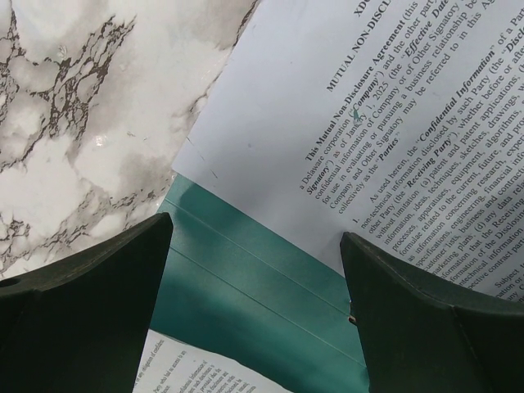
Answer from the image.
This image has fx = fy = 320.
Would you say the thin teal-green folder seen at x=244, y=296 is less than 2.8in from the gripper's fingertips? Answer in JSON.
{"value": true}
